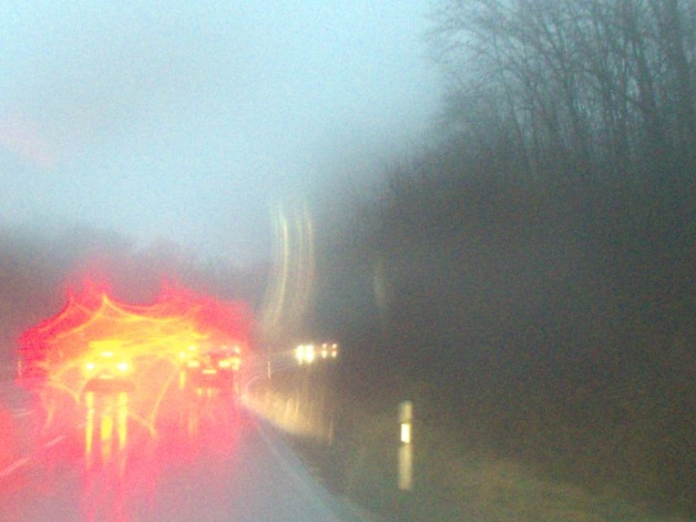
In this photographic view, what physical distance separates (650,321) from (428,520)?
384 inches

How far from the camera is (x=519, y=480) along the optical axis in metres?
17.1

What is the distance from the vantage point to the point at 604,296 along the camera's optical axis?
26.2 meters

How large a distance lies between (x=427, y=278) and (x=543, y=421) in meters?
15.1

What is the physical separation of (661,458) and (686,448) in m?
0.82

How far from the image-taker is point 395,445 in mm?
16297

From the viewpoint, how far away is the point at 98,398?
57.3 meters

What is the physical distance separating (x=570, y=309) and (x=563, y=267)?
92cm

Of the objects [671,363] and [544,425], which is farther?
[544,425]

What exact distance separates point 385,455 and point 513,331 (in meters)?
18.0

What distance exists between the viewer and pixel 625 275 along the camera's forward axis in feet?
86.3

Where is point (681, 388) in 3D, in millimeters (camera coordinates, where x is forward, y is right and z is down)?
(22247, 4906, 1813)

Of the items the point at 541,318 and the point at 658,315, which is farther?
the point at 541,318

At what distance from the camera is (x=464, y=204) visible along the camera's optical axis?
45404 mm

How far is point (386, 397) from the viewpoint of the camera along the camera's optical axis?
53.9 feet

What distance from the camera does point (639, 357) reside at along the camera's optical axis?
22.6 m

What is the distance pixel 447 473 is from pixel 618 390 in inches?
319

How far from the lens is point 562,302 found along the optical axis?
28.8 metres

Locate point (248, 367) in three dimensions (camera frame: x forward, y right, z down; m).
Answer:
(53.04, -3.62, 3.66)

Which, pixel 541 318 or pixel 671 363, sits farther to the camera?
pixel 541 318

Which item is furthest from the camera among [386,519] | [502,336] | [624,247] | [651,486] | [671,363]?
[502,336]

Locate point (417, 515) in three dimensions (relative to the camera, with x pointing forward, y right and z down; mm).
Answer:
(14121, 668, 2318)

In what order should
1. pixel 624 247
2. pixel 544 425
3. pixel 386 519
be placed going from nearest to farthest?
pixel 386 519
pixel 544 425
pixel 624 247
